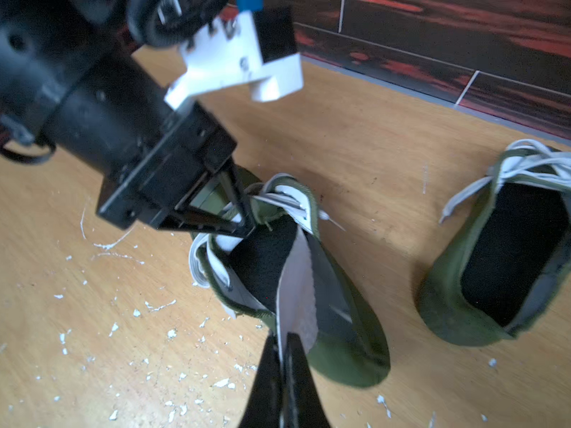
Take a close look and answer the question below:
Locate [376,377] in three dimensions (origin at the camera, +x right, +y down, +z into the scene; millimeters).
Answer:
(80, 136, 219)

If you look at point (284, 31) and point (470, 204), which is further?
point (470, 204)

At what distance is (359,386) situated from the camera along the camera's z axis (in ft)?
0.715

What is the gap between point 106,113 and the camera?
100 millimetres

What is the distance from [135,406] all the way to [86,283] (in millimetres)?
149

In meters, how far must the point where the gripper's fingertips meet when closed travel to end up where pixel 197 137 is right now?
0.091

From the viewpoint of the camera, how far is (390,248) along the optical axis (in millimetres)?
292

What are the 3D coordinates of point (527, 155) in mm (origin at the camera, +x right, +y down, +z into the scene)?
(222, -50, 232)

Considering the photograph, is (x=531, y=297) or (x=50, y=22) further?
(x=531, y=297)

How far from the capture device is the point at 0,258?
0.304 m

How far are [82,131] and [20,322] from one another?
316mm

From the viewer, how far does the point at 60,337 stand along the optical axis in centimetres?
25.7

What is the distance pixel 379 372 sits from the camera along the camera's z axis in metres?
0.218

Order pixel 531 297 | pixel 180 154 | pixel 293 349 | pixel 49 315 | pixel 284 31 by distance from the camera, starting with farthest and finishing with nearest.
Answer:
1. pixel 49 315
2. pixel 531 297
3. pixel 284 31
4. pixel 180 154
5. pixel 293 349

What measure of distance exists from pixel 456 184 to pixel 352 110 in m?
0.184

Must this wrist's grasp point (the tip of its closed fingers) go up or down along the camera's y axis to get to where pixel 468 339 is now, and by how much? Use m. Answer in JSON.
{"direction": "down", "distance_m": 0.049}

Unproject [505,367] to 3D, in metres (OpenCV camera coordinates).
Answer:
(0.205, 0.134, 0.235)

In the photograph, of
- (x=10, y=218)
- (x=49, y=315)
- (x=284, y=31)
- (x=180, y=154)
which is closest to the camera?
(x=180, y=154)

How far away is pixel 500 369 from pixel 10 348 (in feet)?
1.669

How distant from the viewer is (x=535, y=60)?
1.055 feet

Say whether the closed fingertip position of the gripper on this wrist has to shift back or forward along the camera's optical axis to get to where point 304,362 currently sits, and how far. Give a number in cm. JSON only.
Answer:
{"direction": "back", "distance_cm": 2.2}

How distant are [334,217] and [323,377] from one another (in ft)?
0.542

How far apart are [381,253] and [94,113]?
0.285m

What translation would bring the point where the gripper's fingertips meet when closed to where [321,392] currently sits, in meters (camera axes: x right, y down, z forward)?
(0.038, 0.106, 0.133)

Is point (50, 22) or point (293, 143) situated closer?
point (50, 22)

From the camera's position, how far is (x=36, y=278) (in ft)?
0.950

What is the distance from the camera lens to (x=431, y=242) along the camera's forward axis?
293 mm
